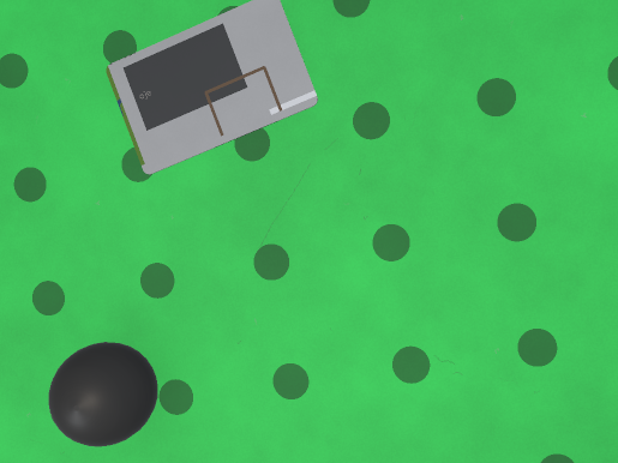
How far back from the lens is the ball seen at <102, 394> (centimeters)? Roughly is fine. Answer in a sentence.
The distance between the lens and the ball seen at <102, 394> is 23 centimeters.
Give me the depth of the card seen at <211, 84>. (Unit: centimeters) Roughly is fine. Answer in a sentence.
Measured from the camera, the card seen at <211, 84> is 26 centimeters away.
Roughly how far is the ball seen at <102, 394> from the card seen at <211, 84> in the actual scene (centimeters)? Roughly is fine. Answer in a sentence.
The card seen at <211, 84> lies at a distance from the ball seen at <102, 394> of about 14 centimeters.
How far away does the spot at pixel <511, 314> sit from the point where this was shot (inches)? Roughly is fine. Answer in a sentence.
The depth of the spot at pixel <511, 314> is 9 inches.
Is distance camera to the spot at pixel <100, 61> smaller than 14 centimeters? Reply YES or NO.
NO.
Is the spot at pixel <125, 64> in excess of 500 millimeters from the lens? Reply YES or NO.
NO.
